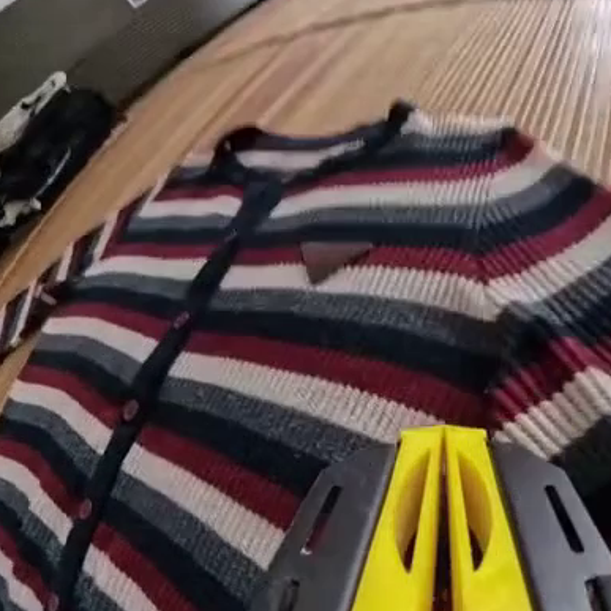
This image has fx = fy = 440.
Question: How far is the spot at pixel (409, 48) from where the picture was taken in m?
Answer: 0.578 metres

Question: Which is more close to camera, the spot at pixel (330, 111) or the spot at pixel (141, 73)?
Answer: The spot at pixel (330, 111)

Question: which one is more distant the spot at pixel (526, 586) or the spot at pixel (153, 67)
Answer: The spot at pixel (153, 67)

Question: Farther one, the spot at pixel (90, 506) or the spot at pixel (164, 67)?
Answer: The spot at pixel (164, 67)

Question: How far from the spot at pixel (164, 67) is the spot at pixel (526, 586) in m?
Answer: 1.948 metres

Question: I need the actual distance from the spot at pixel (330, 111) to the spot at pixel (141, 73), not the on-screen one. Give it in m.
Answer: 1.383 metres

